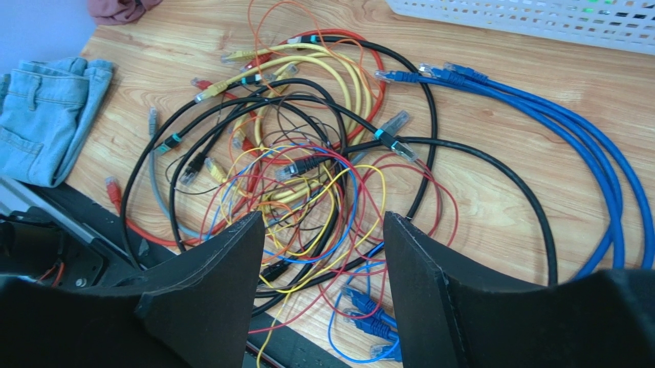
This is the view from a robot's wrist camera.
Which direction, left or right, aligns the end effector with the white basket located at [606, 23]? right
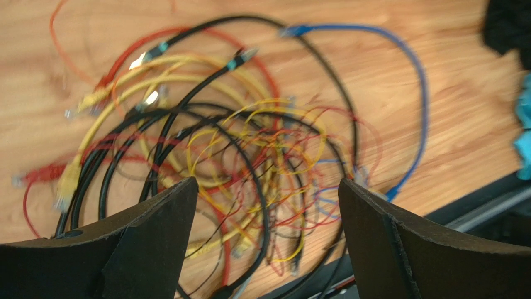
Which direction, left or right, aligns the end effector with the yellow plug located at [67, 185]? left
